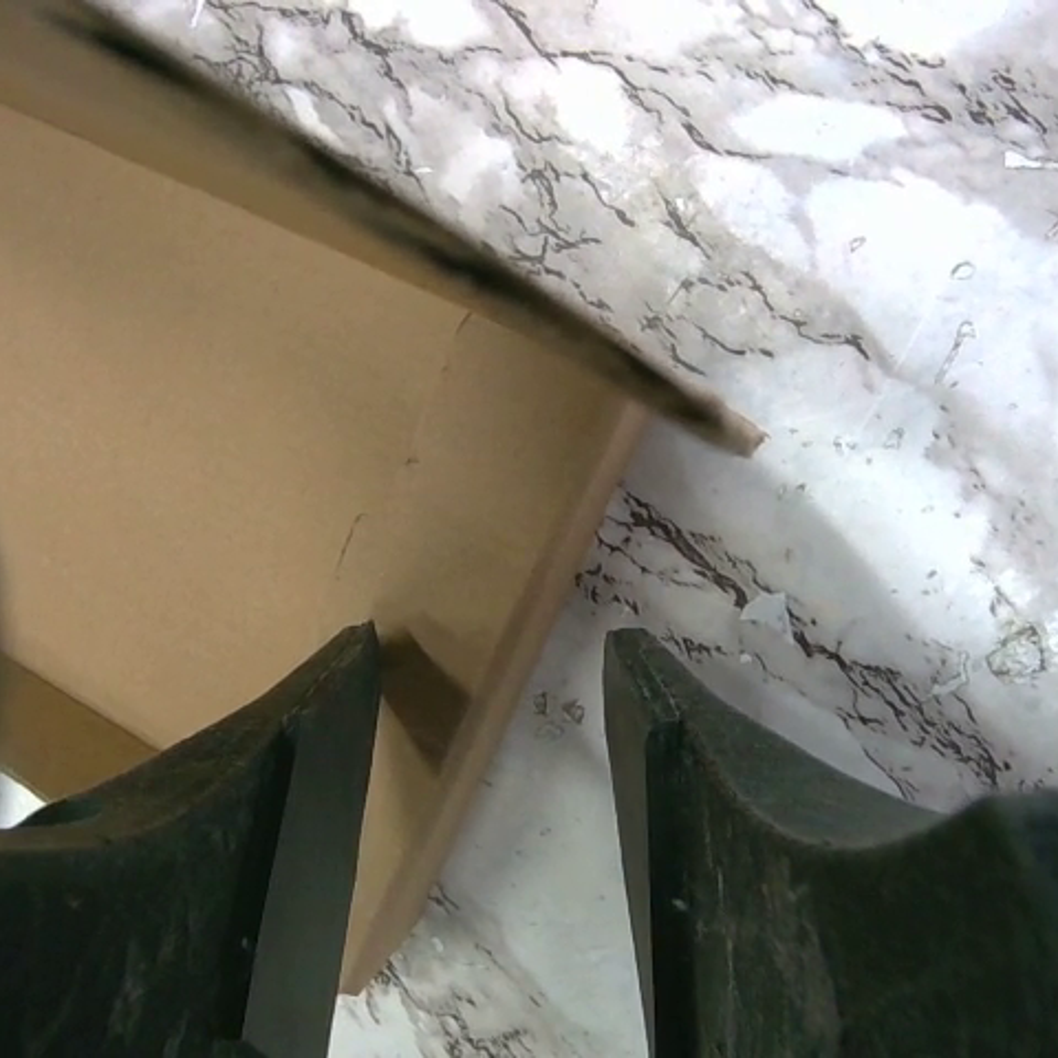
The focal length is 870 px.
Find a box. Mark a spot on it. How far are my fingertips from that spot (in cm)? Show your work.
Where the fingertips would meet: at (489, 639), depth ≈ 14.9 cm
Box: at (239, 441), depth ≈ 20.0 cm
Ahead = object depth − fingertip depth = 20.0 − 14.9 = 5.1 cm
Right of the fingertips ≈ -6.0 cm
Down from the fingertips ≈ -3.9 cm
Straight-line distance = √(ahead² + right² + down²) = √(5.1² + (-6.0)² + (-3.9)²) = 8.8 cm
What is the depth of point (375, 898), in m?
0.164
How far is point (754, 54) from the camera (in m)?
0.161
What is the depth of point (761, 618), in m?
0.166
